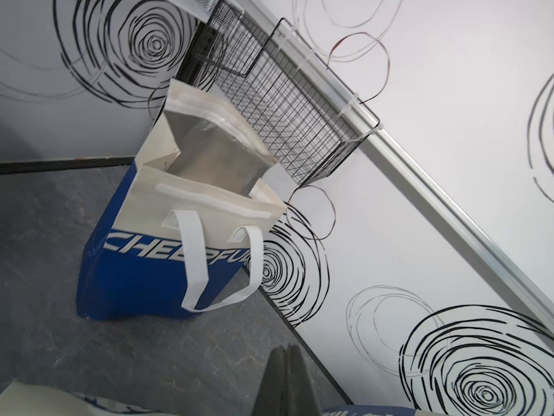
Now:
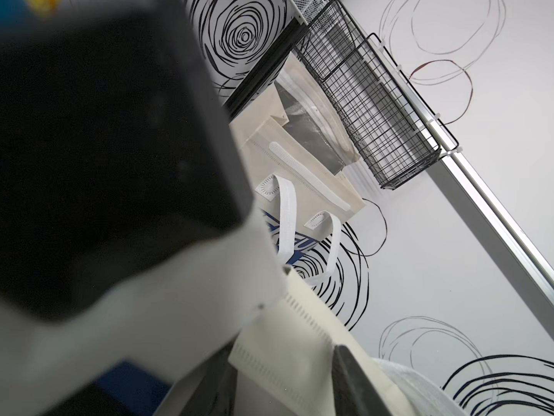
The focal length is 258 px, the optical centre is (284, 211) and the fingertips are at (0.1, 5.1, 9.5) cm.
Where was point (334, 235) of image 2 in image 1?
[254, 248]
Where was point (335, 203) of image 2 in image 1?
[251, 216]
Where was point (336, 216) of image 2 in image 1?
[256, 227]
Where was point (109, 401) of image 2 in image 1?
out of view
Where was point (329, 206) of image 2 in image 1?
[246, 220]
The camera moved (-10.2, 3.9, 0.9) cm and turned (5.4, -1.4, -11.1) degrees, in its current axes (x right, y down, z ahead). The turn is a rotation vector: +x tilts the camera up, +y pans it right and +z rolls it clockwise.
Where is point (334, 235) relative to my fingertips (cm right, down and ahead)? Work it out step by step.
In image 1: (254, 248)
Lens distortion: small
Corrected for the turn = (254, 248) rotated by (-5.4, 1.4, 11.1) degrees = (251, 267)
Parallax in x = 251 − 334 = -83 px
Pixels from centre = 251 − 284 = -33 px
Depth = (focal length × move right − pixels from centre × move ahead) ÷ parallax = (258 × (-10.2) − (-33) × 0.9) ÷ (-83) = (-2631.6 − (-29.7)) ÷ (-83) = -2601.9 ÷ (-83) = 31.3 cm
Right of the camera = (x − centre x) × depth ÷ focal length = (334 − 284) × 31.3 ÷ 258 = 6.1 cm
Down from the camera = (y − centre y) × depth ÷ focal length = (235 − 211) × 31.3 ÷ 258 = 2.9 cm
Offset = (right, down, depth) − fingertips = (6.1, 2.9, 31.3) − (0.1, 5.1, 9.5) = (6.0, -2.2, 21.8) cm
Between the fingers? no
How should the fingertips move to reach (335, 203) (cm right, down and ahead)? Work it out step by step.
In image 1: (251, 216)
Lens distortion: small
Corrected for the turn = (251, 216) rotated by (-5.4, 1.4, 11.1) degrees = (255, 234)
Parallax in x = 255 − 335 = -80 px
Pixels from centre = 255 − 284 = -29 px
Depth = (focal length × move right − pixels from centre × move ahead) ÷ parallax = (258 × (-10.2) − (-29) × 0.9) ÷ (-80) = (-2631.6 − (-26.1)) ÷ (-80) = -2605.5 ÷ (-80) = 32.6 cm
Right of the camera ≈ 6.3 cm
Down from the camera ≈ -0.9 cm
Offset = (right, down, depth) − fingertips = (6.3, -0.9, 32.6) − (0.1, 5.1, 9.5) = (6.2, -6.0, 23.1) cm
Between the fingers? no
